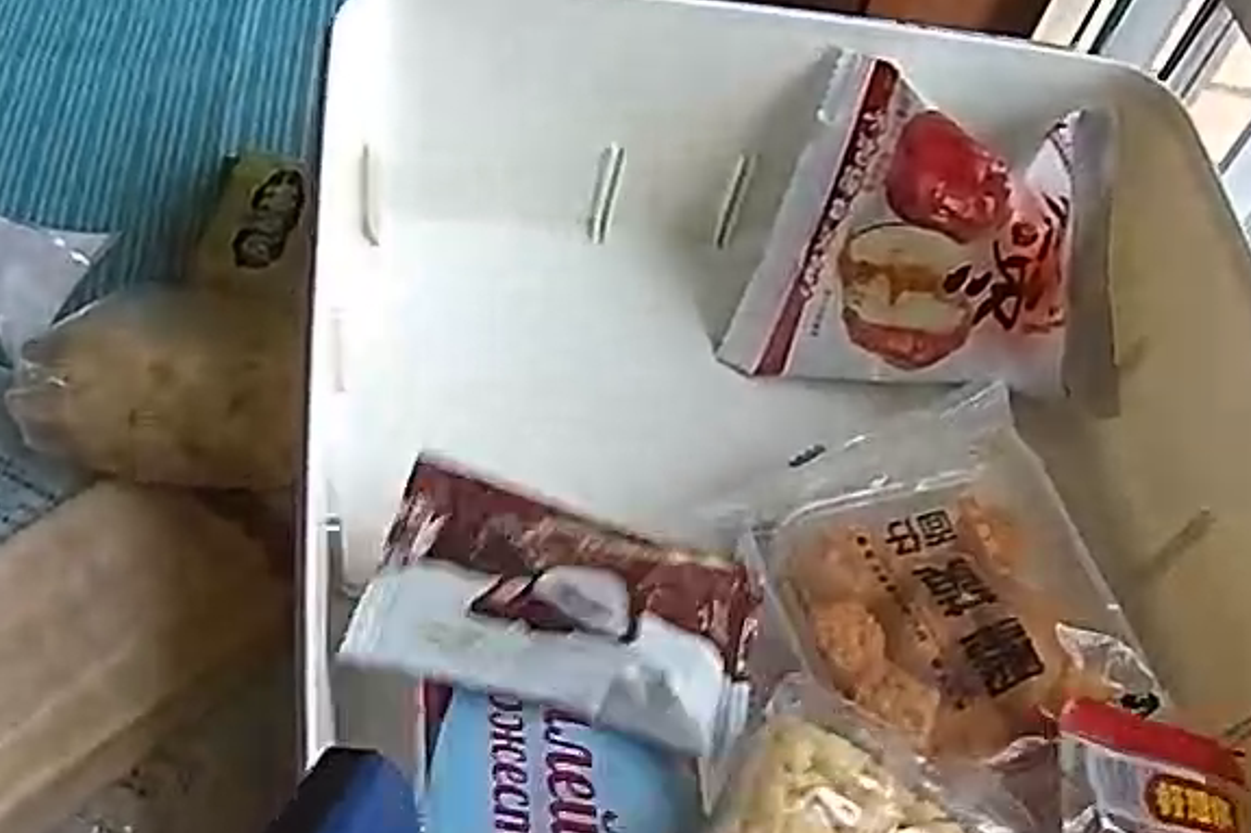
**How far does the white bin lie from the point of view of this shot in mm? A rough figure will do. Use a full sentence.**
The distance between the lens and the white bin is 374 millimeters.

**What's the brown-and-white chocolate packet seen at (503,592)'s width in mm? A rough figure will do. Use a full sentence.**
The brown-and-white chocolate packet seen at (503,592) is approximately 40 millimeters in width.

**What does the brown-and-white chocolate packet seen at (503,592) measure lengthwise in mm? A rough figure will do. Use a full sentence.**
The true length of the brown-and-white chocolate packet seen at (503,592), not its pixel size, is 79 millimeters.

